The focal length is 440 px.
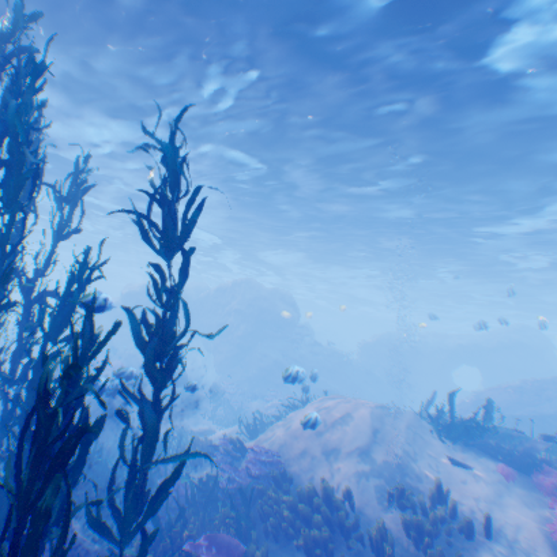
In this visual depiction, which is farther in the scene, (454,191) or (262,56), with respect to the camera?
(454,191)

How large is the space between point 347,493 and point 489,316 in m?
48.1

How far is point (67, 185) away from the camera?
83.0 feet

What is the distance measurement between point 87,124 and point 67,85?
2912mm

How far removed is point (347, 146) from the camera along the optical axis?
673 inches

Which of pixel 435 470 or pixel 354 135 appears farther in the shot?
pixel 354 135

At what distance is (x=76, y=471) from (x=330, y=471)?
7.86 m

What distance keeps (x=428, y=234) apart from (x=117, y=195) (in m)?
19.0

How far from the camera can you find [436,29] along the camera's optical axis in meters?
10.8

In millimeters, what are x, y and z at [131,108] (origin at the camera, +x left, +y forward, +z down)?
(5680, 15579, -6576)

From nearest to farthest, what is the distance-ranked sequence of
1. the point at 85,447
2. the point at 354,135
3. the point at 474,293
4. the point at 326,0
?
the point at 85,447, the point at 326,0, the point at 354,135, the point at 474,293

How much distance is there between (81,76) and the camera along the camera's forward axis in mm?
13786

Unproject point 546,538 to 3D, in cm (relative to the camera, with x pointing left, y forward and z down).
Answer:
(-514, 998, 501)

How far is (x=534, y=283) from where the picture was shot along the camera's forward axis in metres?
35.5

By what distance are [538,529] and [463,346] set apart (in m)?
29.7

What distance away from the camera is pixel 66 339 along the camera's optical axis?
244 inches

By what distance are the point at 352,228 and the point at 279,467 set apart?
18.2 meters

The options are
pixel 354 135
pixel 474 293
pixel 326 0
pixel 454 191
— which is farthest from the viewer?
pixel 474 293

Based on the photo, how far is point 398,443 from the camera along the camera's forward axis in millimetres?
12164

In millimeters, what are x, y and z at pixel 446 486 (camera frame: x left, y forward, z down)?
(-3731, 11246, 4701)

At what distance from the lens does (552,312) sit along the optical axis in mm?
45869

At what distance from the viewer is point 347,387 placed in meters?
32.6

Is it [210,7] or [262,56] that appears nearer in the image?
[210,7]
